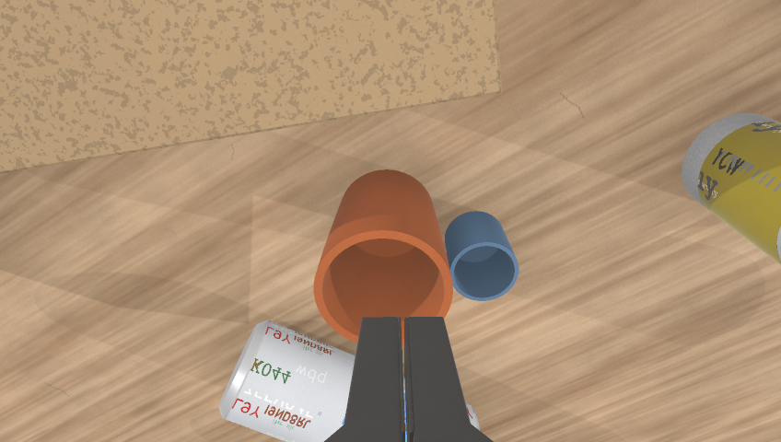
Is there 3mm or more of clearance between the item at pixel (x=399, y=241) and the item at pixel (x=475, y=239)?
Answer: yes
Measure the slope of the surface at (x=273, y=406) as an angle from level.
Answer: approximately 18°
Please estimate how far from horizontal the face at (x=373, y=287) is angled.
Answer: approximately 88°
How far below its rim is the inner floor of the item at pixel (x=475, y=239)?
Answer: approximately 32mm
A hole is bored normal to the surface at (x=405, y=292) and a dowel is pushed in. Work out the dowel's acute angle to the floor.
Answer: approximately 2°
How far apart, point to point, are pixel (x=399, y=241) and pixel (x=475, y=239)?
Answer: approximately 43mm
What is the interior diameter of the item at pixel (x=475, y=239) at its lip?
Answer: approximately 28mm
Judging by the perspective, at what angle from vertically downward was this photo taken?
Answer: approximately 26°
